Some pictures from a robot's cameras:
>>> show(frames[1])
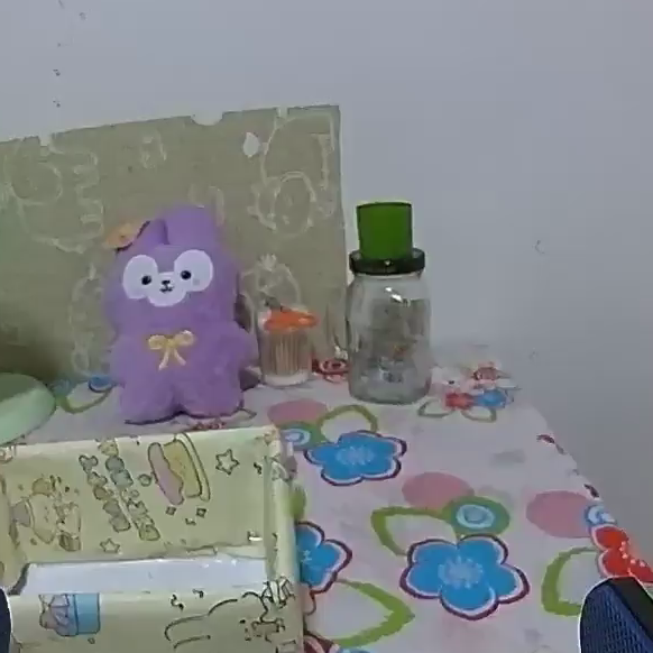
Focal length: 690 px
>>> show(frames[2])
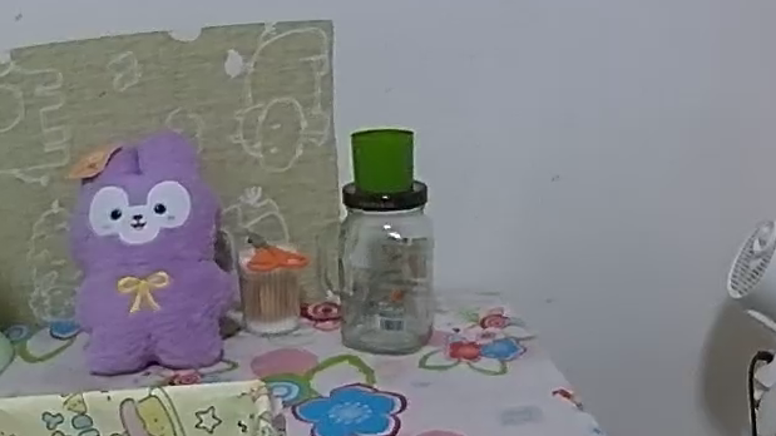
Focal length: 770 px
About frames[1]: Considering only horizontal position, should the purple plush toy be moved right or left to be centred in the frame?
right

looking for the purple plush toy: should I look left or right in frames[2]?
left

